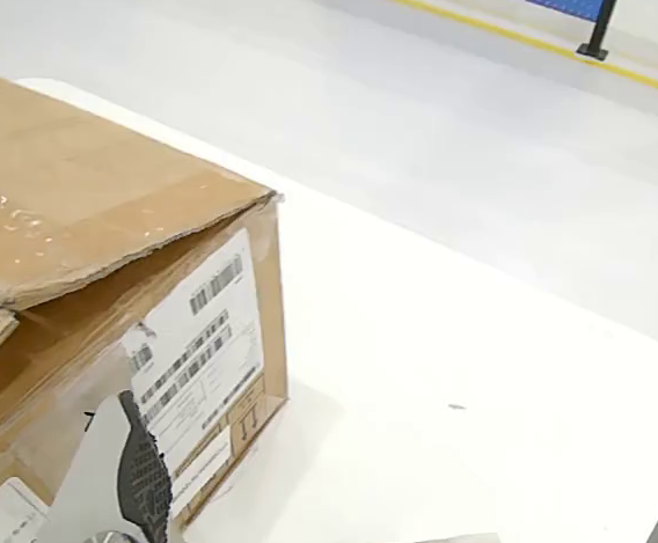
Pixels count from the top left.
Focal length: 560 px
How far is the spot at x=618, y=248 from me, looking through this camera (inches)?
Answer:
Approx. 61.9 inches.
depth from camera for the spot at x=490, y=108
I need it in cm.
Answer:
Approx. 214.4 centimetres.
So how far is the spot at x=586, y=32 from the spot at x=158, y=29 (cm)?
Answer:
Approx. 189.8 centimetres.
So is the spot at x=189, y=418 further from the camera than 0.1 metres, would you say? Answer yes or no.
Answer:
Yes.
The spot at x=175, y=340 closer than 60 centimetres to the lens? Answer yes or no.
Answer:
Yes.
